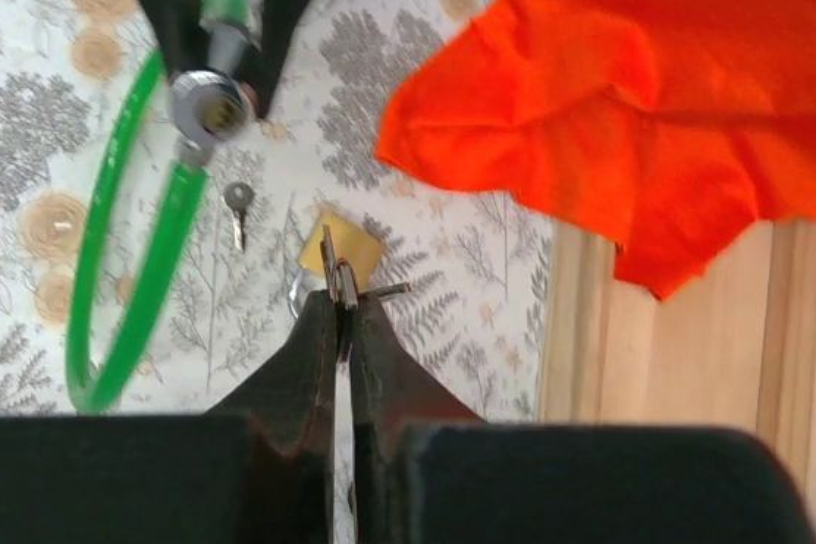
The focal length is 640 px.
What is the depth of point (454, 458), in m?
0.033
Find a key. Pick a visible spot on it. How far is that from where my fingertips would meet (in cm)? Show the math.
Where the fingertips would meet: at (347, 308), depth ≈ 14.9 cm
Key: at (238, 194), depth ≈ 40.4 cm
Ahead = object depth - fingertip depth = 40.4 - 14.9 = 25.5 cm
Right of the fingertips ≈ -7.1 cm
Down from the fingertips ≈ -4.1 cm
Distance = √(ahead² + right² + down²) = √(25.5² + (-7.1)² + (-4.1)²) = 26.8 cm
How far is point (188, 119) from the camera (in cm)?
16.6
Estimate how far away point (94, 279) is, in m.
0.374
